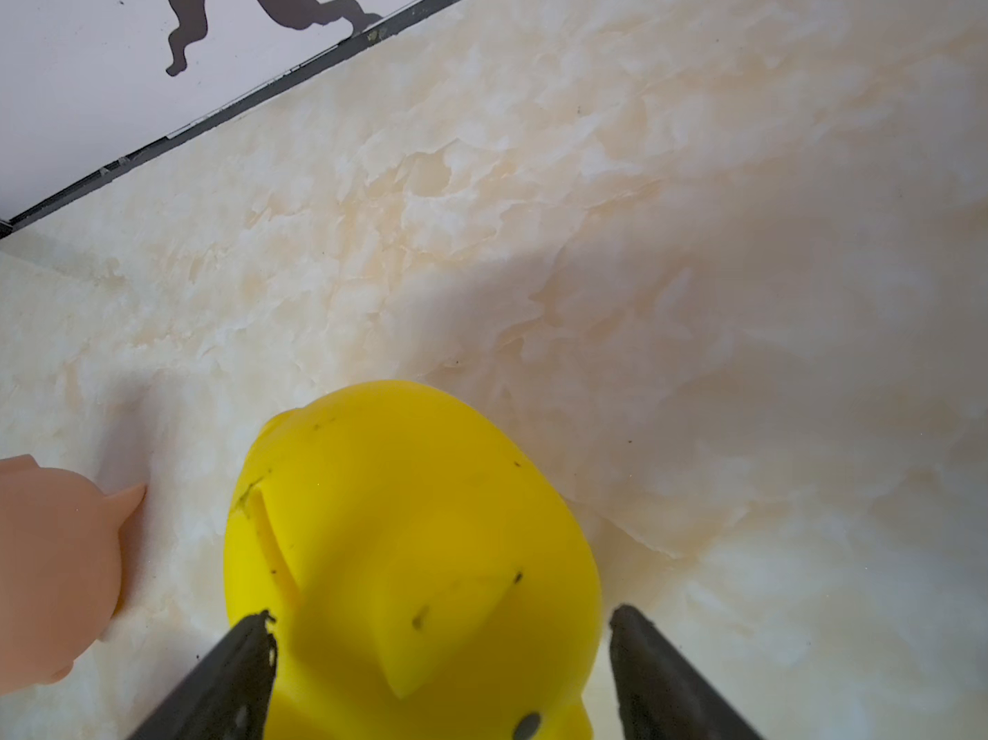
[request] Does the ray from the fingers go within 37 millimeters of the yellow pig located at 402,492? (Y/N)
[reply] Y.
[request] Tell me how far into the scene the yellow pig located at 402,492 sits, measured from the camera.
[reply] 95 millimeters.
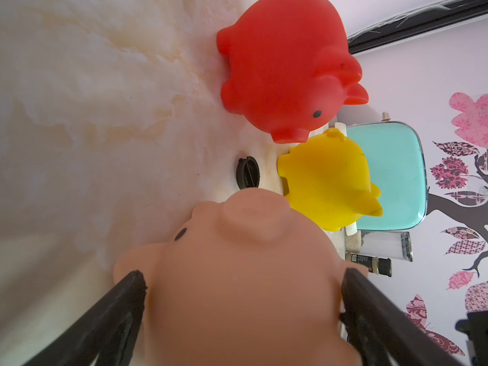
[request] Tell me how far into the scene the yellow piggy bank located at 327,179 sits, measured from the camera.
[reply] 261 millimeters.
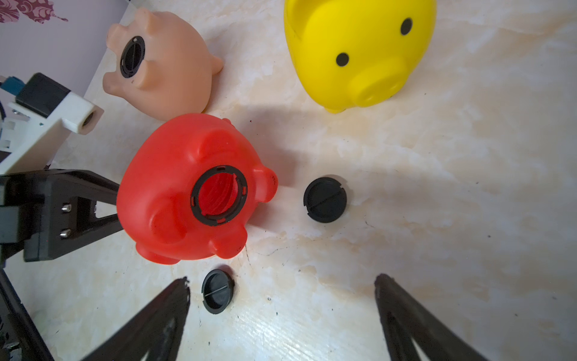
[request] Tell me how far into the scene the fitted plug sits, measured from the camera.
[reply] 221 millimeters.
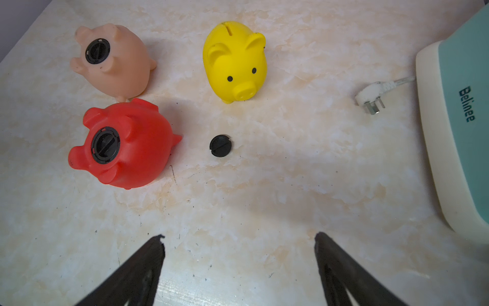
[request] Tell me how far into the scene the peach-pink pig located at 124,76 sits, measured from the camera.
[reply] 286 millimeters.
